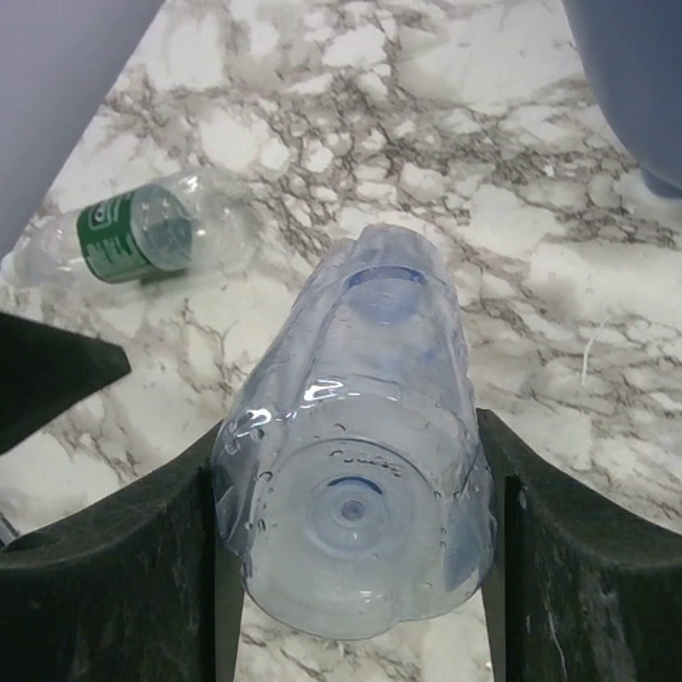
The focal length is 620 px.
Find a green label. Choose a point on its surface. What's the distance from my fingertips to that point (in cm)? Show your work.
Where the fingertips would meet: at (362, 421), depth ≈ 14.9 cm
Green label: at (117, 262), depth ≈ 44.6 cm
Forward = object depth − fingertip depth = 44.6 − 14.9 = 29.7 cm
Right of the fingertips ≈ -19.2 cm
Down from the fingertips ≈ -7.9 cm
Straight-line distance = √(forward² + right² + down²) = √(29.7² + (-19.2)² + (-7.9)²) = 36.2 cm
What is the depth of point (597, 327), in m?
0.33
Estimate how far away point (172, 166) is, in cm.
52.4
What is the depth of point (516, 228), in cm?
36.8
